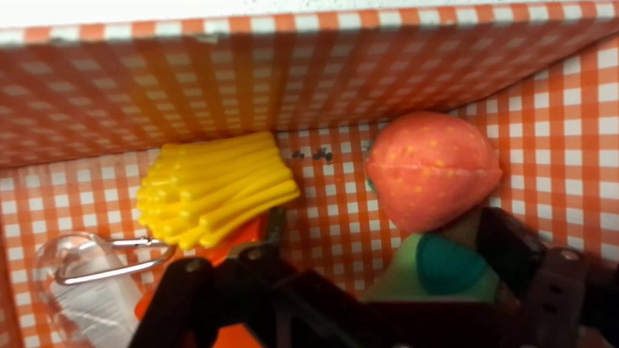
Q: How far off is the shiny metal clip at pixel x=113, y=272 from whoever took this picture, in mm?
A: Somewhere near 182 mm.
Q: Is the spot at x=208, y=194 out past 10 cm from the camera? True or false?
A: True
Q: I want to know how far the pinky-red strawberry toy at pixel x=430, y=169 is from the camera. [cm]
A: That's 14.5 cm.
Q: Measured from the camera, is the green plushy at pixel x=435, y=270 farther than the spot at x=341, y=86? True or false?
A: True
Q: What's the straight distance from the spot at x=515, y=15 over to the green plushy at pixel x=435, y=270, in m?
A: The distance is about 0.110 m.
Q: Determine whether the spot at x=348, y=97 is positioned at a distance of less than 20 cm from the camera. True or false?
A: True
